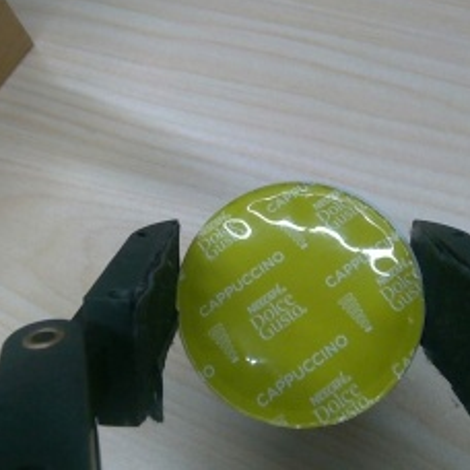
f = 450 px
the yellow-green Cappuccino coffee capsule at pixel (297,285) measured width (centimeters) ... 4.6
